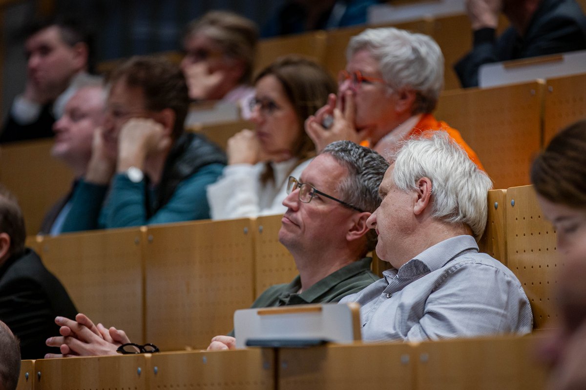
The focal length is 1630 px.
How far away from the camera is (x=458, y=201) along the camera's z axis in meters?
4.02

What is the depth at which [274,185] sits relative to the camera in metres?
6.10

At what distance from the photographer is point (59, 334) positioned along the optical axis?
5.14 m

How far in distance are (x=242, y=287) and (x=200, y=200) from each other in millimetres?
1003

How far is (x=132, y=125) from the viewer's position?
22.2 feet

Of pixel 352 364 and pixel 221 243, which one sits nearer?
pixel 352 364

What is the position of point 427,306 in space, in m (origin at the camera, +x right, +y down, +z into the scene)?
(0.30, 0.25, 3.63)

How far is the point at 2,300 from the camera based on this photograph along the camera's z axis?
4918 millimetres

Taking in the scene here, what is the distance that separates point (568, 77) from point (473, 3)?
55.5 inches

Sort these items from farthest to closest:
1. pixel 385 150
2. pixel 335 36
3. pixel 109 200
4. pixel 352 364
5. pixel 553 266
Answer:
1. pixel 335 36
2. pixel 109 200
3. pixel 385 150
4. pixel 553 266
5. pixel 352 364

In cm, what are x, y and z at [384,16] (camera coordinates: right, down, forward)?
(47, -93, 845)

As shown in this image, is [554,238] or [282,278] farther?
[282,278]

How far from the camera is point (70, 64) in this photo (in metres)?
9.33

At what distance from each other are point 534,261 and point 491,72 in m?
1.97

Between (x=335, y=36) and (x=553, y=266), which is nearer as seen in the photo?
(x=553, y=266)

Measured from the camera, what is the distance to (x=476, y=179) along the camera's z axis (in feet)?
13.6

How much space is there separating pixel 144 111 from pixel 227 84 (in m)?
1.24

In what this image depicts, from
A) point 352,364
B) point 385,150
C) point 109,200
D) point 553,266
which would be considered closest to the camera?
point 352,364

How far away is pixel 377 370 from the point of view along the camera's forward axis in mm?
2996

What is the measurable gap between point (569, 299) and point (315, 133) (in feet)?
12.0

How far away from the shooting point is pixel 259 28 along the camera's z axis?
10.5m

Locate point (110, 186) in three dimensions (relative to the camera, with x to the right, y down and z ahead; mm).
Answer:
(-814, -38, 7254)

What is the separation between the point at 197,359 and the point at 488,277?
67 cm
